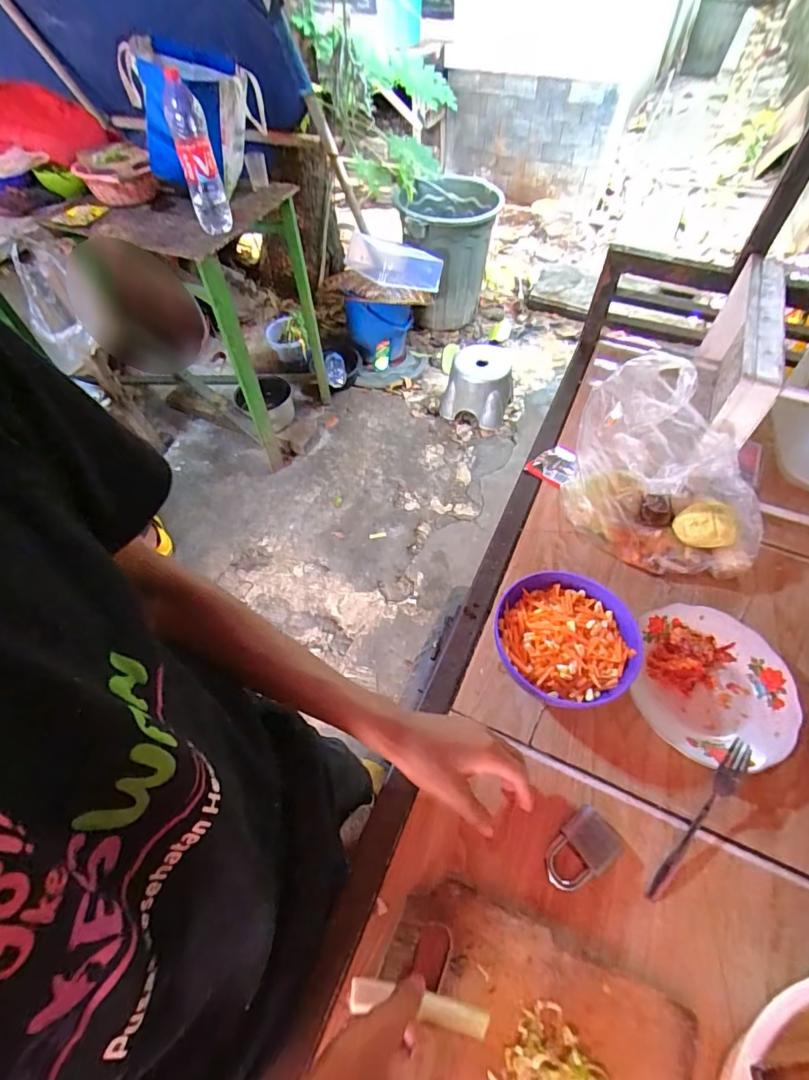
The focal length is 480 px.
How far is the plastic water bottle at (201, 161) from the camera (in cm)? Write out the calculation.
Endpoints: (169, 66), (221, 234)
Physical size ≈ 44.9 cm
Size in the image = √((221 − 169)² + (234 − 66)²) = 176 px
Depth = focal length × physical size ÷ size in the image = 480 × 44.9 ÷ 176 = 122.5 cm
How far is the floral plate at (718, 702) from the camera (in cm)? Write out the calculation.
Endpoints: (630, 691), (798, 692)
Physical size ≈ 19.0 cm
Size in the image = √((798 − 630)² + (692 − 691)²) = 168 px
Depth = focal length × physical size ÷ size in the image = 480 × 19.0 ÷ 168 = 54.3 cm
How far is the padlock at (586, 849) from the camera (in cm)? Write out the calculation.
Endpoints: (607, 822), (550, 884)
Physical size ≈ 8.1 cm
Size in the image = √((607 − 550)² + (884 − 822)²) = 84 px
Depth = focal length × physical size ÷ size in the image = 480 × 8.1 ÷ 84 = 46.3 cm
